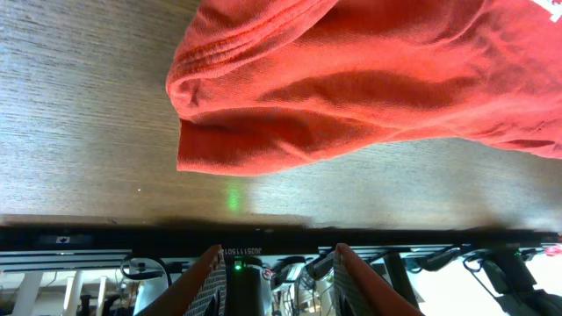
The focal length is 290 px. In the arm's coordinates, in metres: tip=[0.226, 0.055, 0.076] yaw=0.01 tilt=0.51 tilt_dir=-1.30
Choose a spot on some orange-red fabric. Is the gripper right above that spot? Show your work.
Orange-red fabric: at (309, 79)
Spot straight below the gripper: (259, 105)
Gap right in the image ≈ 0.024 m
Gap up in the image ≈ 0.012 m
Image right, in the arm's axes = (cos(yaw), sin(yaw)) = (cos(0.01), sin(0.01)) = (1.000, 0.010)
Image up, in the arm's axes = (-sin(yaw), cos(yaw)) = (-0.010, 1.000)
Move = gap right × image right + gap up × image up = 0.024 × (1.000, 0.010) + 0.012 × (-0.010, 1.000) = (0.024, 0.012) m
Goal = tip + move = (0.226, 0.055) + (0.024, 0.012) = (0.250, 0.067) m
Length of the move = √(0.024² + 0.012²) = 0.027 m
Lined up (within 0.02 m)? 0.027 ≥ 0.02, so no
